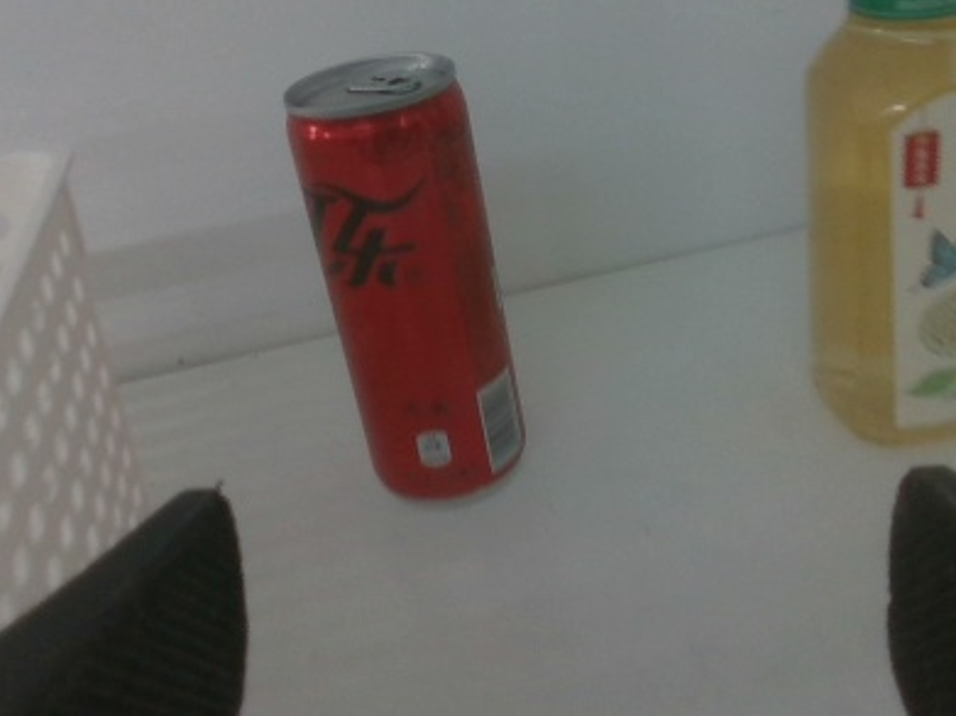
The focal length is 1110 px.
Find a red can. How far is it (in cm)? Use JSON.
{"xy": [375, 108], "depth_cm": 30.7}
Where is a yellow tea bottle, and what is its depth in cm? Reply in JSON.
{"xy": [920, 76], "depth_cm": 31.9}
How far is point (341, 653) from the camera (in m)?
0.34
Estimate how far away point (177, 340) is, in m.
0.50
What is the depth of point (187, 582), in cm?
10.3
